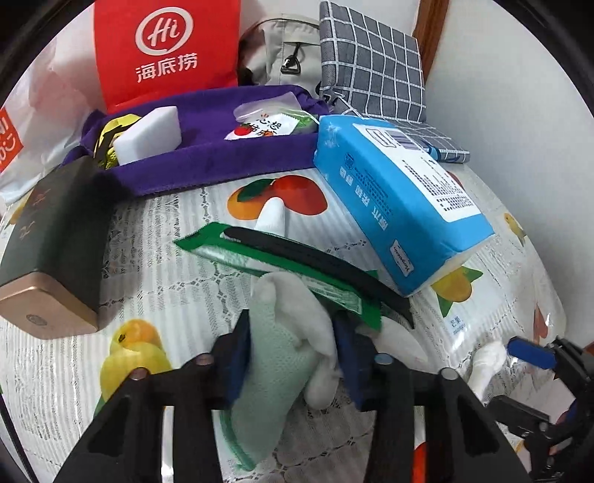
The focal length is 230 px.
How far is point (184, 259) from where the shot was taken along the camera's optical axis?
14.3cm

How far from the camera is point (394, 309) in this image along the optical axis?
0.411 feet

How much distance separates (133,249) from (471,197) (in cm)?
41.1

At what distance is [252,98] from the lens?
0.938ft

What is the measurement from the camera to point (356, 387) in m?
0.07

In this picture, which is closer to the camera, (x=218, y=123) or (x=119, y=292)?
(x=119, y=292)

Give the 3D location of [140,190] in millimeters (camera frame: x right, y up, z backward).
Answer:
(-130, 58, -156)

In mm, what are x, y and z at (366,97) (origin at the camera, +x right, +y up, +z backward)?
(122, 270, -299)

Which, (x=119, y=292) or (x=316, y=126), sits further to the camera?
(x=316, y=126)

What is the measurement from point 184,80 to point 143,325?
13.47 inches

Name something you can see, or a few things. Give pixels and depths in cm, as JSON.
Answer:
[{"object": "glove", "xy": [282, 346], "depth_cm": 9.2}]

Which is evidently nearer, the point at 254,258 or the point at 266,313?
the point at 266,313

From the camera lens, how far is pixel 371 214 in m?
0.15

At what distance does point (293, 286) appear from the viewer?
0.344 feet

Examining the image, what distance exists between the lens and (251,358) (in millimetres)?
93

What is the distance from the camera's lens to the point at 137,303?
12.1 cm

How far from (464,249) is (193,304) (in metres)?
0.16

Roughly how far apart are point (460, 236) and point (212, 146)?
0.19 m
